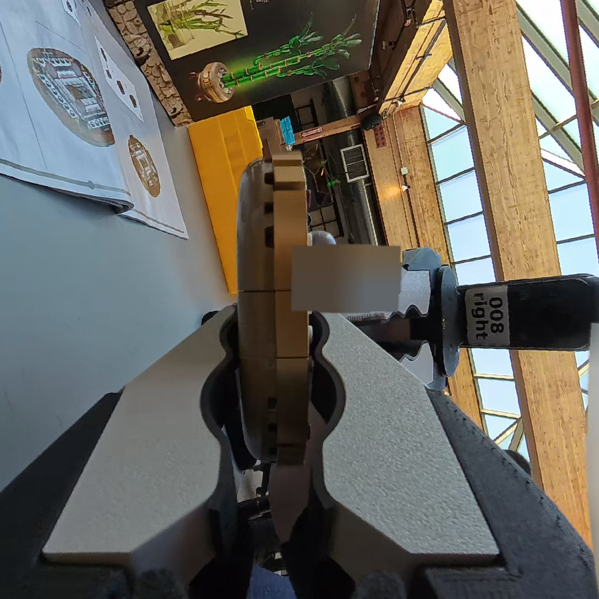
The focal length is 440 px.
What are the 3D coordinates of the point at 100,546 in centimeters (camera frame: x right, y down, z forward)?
(-3.0, 3.7, 6.0)

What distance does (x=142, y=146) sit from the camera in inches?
16.38

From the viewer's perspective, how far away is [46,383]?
0.175m

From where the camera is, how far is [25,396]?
15.9cm

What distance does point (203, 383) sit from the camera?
9.5 cm

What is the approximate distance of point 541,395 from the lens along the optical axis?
15.402 feet

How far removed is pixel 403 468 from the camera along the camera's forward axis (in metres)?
0.075

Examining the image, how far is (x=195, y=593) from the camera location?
18.6cm

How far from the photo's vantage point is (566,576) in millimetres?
58

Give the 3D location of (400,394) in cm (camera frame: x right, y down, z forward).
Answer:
(2.1, 2.1, 9.3)

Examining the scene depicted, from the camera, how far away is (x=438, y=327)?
0.272 metres
